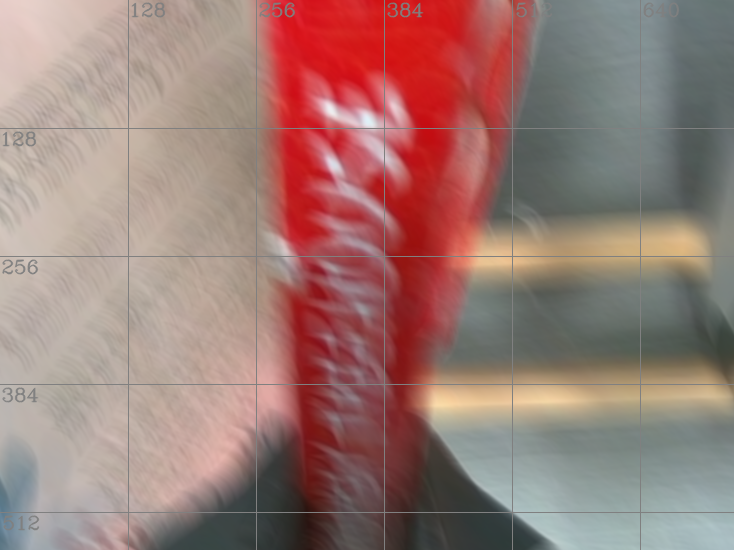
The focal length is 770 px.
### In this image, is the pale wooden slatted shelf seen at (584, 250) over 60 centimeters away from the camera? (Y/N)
N

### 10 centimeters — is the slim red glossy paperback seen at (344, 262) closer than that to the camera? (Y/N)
Y

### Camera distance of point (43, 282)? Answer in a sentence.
From the viewpoint of this photo, point (43, 282) is 12.5 centimeters away.

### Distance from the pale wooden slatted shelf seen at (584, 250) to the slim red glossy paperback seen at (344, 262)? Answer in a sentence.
A straight line from the slim red glossy paperback seen at (344, 262) to the pale wooden slatted shelf seen at (584, 250) would be 18.8 centimeters long.

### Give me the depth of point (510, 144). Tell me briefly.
The camera is separated from point (510, 144) by 28.8 centimeters.

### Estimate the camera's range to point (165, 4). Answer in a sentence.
In this image, the depth of point (165, 4) is roughly 13.9 centimeters.

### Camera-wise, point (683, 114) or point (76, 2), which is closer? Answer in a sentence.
For point (683, 114) versus point (76, 2), closer to the camera is point (76, 2).

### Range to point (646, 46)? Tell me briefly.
The scene depth at point (646, 46) is 28.4 centimeters.

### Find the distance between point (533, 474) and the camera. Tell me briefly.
The depth of point (533, 474) is 28.3 centimeters.

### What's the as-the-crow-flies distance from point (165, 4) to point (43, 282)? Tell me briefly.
Between point (165, 4) and point (43, 282), the distance is 5.4 centimeters.

